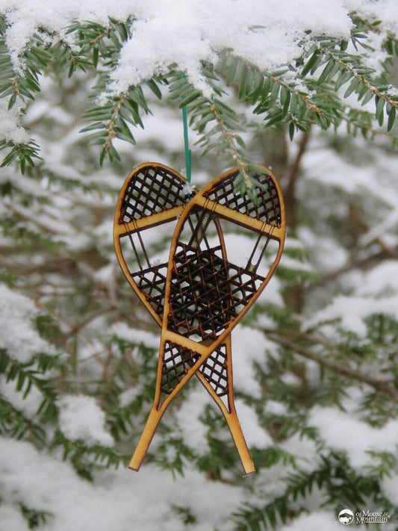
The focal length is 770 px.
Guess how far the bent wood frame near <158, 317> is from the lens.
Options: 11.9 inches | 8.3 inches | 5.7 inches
11.9 inches
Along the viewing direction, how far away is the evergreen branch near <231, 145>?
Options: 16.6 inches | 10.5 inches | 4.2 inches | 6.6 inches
10.5 inches
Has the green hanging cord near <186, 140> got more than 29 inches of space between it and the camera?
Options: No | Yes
No
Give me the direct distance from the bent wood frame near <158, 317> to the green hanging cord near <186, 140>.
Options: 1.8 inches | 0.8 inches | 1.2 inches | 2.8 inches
2.8 inches
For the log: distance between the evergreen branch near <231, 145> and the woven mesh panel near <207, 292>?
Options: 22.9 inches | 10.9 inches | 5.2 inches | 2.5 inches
2.5 inches
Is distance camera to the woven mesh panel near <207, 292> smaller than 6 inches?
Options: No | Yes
No
